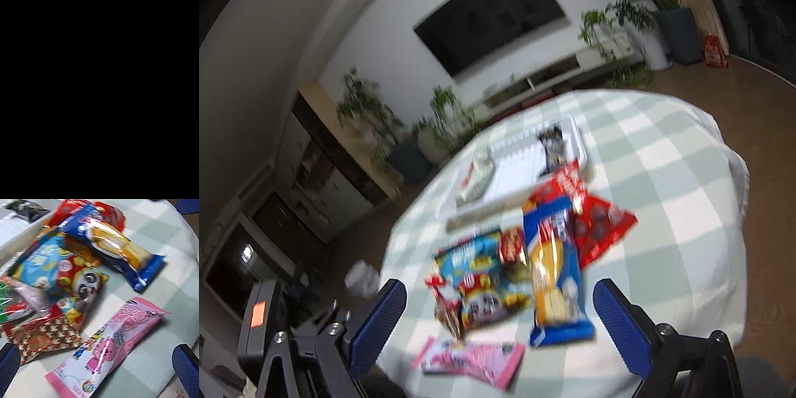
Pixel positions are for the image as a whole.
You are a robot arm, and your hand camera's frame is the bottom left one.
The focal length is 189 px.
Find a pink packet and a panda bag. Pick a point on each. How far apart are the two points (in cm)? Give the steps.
Pink packet: at (105, 353), depth ≈ 14.8 cm
Panda bag: at (56, 271), depth ≈ 17.0 cm
Gap in the image plane ≈ 8.2 cm
Depth gap = 17.0 − 14.8 = 2.2 cm
Distance = √(gap in the image plane² + depth gap²) = √(8.2² + 2.2²) = 8.5 cm
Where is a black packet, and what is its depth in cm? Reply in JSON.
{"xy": [29, 209], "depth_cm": 33.2}
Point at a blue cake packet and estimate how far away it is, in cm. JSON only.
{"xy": [117, 246], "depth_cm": 20.7}
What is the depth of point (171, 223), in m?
0.276
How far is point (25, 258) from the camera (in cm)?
17.5
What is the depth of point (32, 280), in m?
0.166
